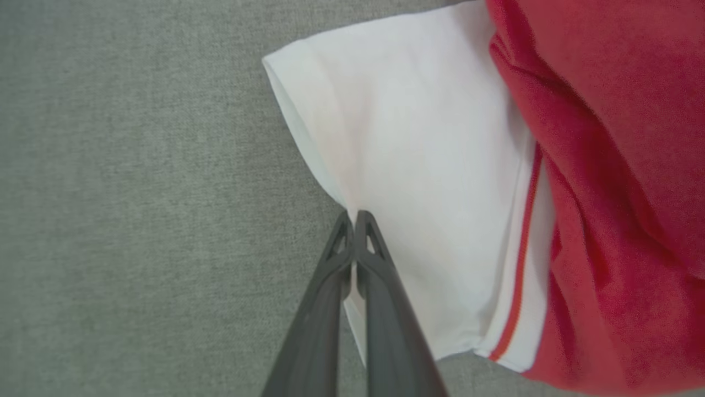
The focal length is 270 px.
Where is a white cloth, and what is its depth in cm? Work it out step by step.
Position in the image: (407, 125)
Endpoints: (346, 207), (526, 147)
Span in the image = √((526 - 346)² + (207 - 147)²) = 190 px
Actual span ≈ 7.2 cm
Depth = focal length × actual span / span in the image = 270 × 7.2 / 190 = 10.2 cm
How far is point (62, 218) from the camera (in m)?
0.093
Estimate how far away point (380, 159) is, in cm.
9.7
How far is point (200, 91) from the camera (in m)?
0.099
